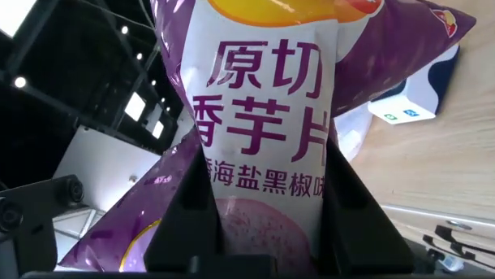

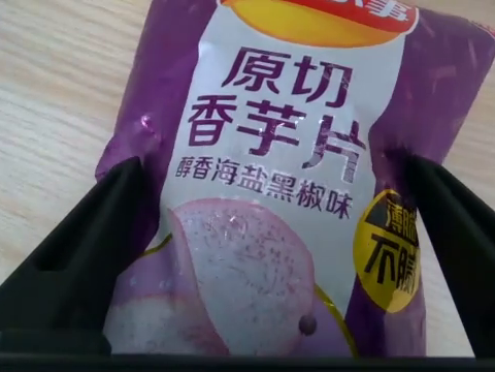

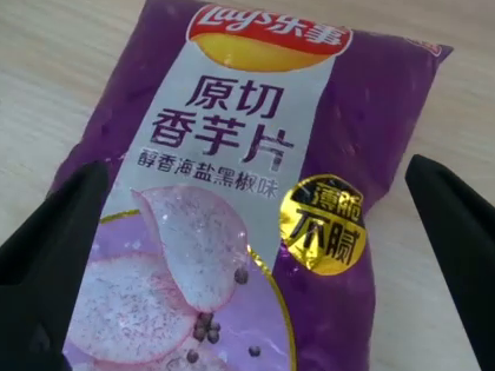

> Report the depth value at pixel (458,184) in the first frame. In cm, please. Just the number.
28.7
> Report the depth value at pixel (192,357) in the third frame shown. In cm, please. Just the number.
12.0
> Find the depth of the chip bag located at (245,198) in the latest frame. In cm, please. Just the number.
13.2
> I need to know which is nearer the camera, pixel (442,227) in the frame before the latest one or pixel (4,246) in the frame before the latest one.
pixel (442,227) in the frame before the latest one
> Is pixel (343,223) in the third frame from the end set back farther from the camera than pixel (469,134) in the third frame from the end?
no
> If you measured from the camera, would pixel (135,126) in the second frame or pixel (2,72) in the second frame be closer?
pixel (135,126) in the second frame
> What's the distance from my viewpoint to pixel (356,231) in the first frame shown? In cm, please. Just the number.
7.2
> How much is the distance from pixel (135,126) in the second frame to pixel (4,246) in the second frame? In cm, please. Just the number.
9.8
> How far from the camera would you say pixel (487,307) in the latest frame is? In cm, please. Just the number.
8.5
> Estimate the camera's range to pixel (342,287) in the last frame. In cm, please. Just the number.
13.1
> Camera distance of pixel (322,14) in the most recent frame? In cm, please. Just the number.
25.1
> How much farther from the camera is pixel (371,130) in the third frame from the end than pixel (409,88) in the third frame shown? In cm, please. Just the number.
33.5
